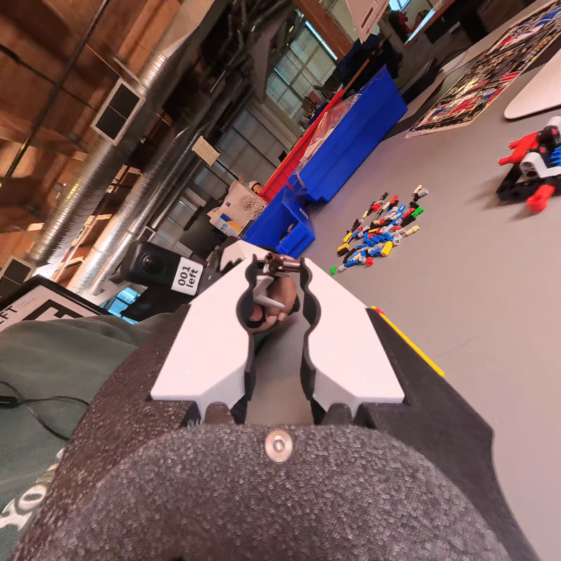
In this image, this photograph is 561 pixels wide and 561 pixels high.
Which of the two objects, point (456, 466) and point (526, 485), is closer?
point (456, 466)

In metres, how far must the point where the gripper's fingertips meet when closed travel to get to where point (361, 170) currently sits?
0.483

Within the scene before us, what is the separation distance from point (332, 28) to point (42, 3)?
3.426 meters

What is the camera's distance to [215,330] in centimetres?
8.3

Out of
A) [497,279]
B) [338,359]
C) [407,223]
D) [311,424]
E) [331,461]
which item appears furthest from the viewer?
[407,223]

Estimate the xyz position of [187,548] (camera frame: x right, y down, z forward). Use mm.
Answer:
(-15, 43, 38)

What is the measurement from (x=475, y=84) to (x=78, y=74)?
4347mm

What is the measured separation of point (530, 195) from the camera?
0.164 metres

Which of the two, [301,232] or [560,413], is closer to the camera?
[560,413]

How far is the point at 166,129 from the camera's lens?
4969 millimetres

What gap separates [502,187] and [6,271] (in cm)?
504.2

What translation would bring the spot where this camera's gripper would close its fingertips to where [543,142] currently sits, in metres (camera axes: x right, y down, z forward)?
(0.179, -0.080, 0.008)

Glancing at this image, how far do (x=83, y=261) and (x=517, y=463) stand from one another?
622.7 cm

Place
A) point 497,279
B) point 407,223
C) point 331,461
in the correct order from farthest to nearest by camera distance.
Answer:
point 407,223
point 497,279
point 331,461

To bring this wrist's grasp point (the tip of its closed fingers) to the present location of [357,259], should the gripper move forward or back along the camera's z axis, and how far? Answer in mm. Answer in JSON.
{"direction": "forward", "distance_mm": 144}

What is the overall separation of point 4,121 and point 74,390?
380.0 centimetres

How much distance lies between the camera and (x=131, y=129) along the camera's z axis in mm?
3099

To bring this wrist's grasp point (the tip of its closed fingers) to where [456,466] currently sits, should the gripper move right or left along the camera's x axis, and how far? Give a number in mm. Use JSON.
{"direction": "right", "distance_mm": 37}

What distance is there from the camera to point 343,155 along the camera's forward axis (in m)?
0.544

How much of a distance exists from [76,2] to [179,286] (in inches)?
153.11

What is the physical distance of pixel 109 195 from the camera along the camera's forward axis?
4.562 m

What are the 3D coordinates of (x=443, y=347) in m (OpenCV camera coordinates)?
(0.104, 0.043, 0.150)

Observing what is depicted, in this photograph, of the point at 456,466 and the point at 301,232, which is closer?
the point at 456,466

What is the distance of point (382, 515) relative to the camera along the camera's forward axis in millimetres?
41

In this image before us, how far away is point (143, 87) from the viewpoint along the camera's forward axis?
289.0 centimetres

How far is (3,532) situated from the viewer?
144 millimetres

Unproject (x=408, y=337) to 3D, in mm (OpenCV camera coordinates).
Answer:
(95, 42, 175)
